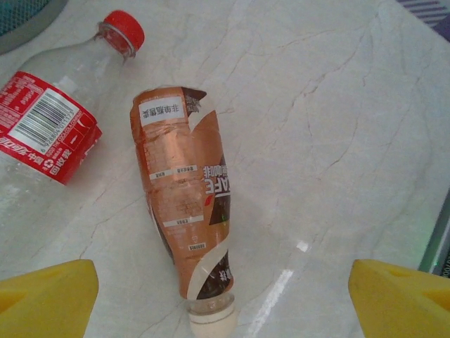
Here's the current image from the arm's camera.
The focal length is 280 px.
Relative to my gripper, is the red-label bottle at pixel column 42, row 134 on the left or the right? Left
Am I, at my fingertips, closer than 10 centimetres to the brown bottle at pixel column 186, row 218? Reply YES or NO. YES
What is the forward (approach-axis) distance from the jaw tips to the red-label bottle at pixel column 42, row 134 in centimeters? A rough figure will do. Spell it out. Eight centimetres
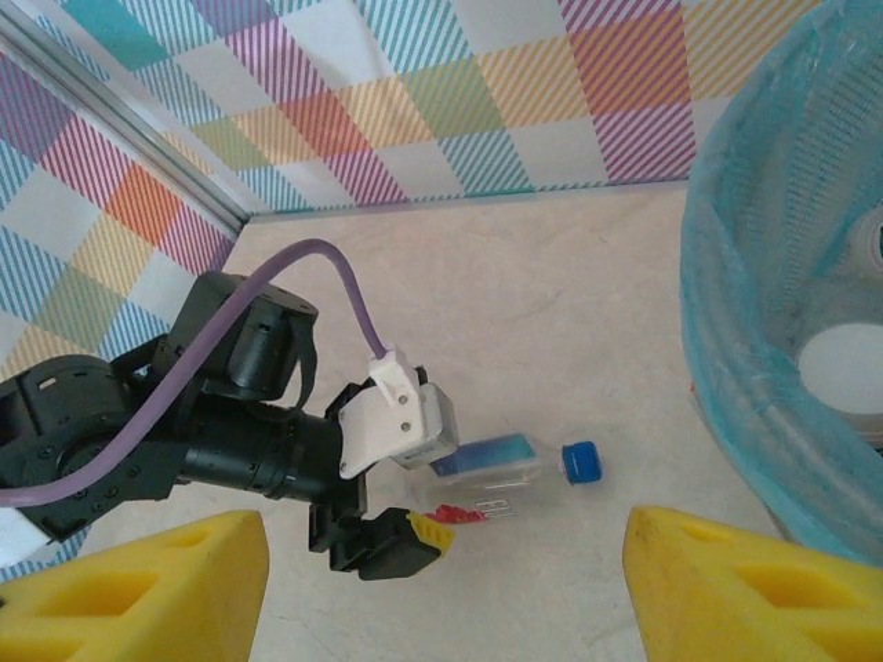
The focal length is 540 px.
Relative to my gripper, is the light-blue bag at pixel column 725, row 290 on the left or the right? Right
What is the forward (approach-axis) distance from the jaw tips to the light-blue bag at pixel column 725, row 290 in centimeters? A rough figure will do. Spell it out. Eight centimetres
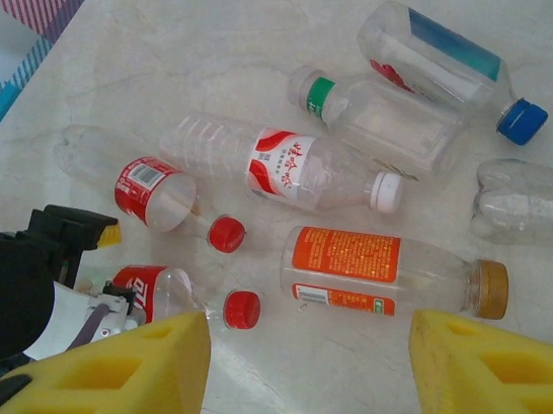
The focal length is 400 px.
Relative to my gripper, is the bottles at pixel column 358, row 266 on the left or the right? Right
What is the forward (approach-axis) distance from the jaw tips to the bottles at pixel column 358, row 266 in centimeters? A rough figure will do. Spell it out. Sixteen centimetres
